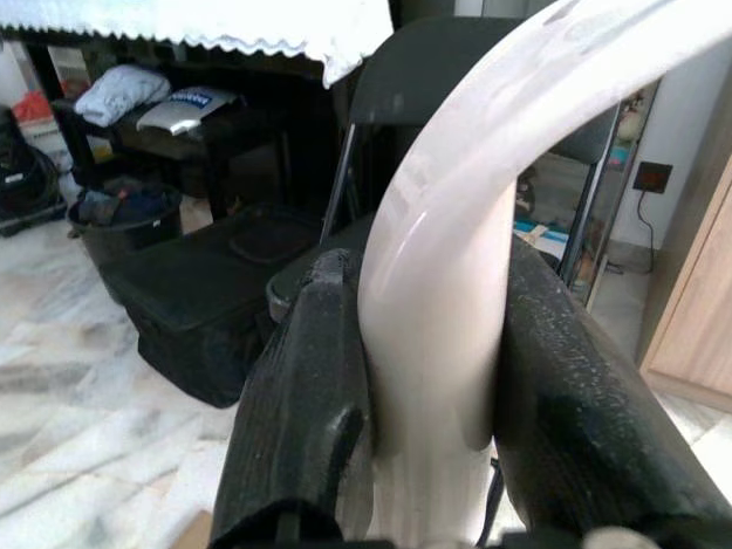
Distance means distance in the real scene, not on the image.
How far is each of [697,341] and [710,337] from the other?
22 millimetres

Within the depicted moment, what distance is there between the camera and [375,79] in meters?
0.777

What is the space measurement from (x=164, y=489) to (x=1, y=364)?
571 millimetres

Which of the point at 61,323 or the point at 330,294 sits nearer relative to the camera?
the point at 330,294

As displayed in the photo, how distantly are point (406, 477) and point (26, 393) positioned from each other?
1.226 meters

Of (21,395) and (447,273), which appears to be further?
(21,395)

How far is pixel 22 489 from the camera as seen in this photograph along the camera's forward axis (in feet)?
2.817

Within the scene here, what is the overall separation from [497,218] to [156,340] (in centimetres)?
102.2

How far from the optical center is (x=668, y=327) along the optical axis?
92.3 centimetres

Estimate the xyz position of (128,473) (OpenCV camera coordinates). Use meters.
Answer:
(-0.440, 0.368, 0.878)

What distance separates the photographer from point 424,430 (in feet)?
0.237

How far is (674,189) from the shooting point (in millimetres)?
1264

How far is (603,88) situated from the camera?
0.076 m

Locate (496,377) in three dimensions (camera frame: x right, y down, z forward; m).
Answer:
(0.020, 0.016, 0.071)

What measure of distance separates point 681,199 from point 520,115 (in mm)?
1400

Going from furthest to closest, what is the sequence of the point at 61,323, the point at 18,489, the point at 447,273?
the point at 61,323 > the point at 18,489 > the point at 447,273

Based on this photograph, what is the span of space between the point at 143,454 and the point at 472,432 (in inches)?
39.13

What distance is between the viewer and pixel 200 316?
874mm

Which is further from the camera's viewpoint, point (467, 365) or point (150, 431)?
point (150, 431)

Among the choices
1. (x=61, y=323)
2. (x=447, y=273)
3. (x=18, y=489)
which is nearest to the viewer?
(x=447, y=273)

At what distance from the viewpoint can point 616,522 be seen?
2.70 inches

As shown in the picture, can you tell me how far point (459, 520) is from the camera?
8.7 cm

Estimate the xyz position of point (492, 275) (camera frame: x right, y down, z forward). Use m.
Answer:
(0.016, 0.000, 0.060)
